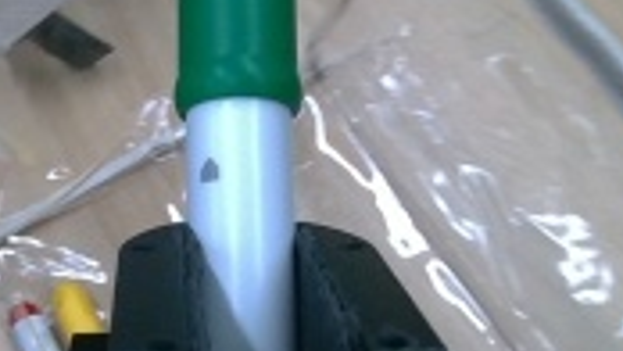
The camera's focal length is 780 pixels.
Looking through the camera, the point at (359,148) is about 398 millimeters away.
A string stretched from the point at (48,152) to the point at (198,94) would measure 290 millimeters.
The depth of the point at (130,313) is 80 millimeters.
